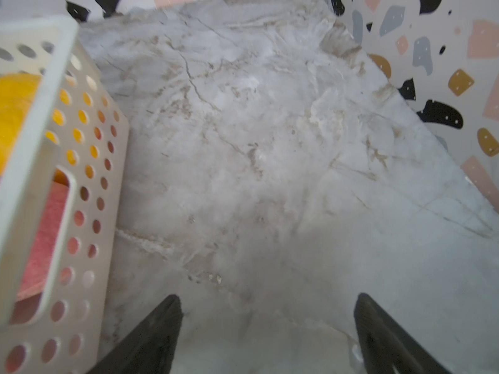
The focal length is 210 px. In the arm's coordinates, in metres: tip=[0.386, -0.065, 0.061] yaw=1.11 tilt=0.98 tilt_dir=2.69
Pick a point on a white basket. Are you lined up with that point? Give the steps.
White basket: pixel (57, 57)
Where the gripper would land if lowered straight down: (270, 307)
Error right in the image: about -0.120 m
Error up in the image: about 0.114 m
Image right, in the arm's axes = (cos(yaw), sin(yaw)) = (cos(1.11), sin(1.11)) = (0.445, 0.896)
Image up, in the arm's axes = (-sin(yaw), cos(yaw)) = (-0.896, 0.445)
Move = error right * image right + error up * image up = -0.120 * (0.445, 0.896) + 0.114 * (-0.896, 0.445) = (-0.156, -0.057) m
Target = tip + move = (0.386, -0.065) + (-0.156, -0.057) = (0.230, -0.122) m
Distance to move = sqrt((-0.156)^2 + (-0.057)^2) = 0.166 m
Lined up (within 0.02 m)? 0.166 >= 0.02, so no
